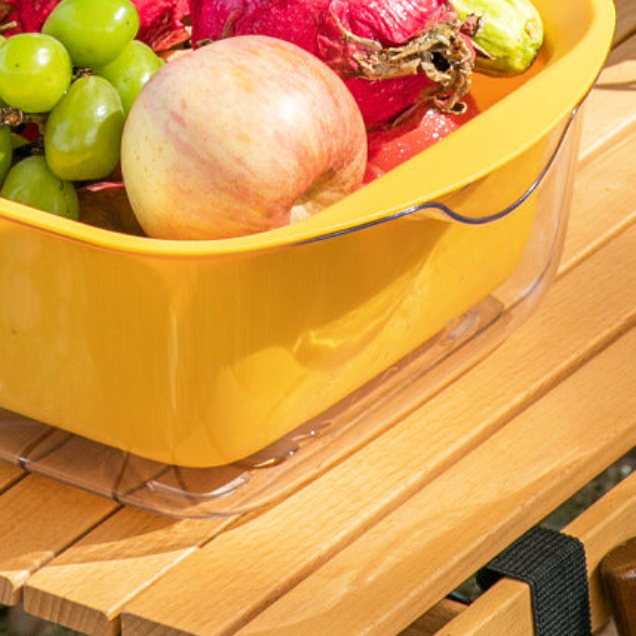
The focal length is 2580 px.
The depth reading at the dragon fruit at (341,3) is 0.869 m.
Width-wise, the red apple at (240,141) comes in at 0.077 m.
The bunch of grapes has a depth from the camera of 0.855 m.
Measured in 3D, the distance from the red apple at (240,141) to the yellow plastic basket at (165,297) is 0.056 m.
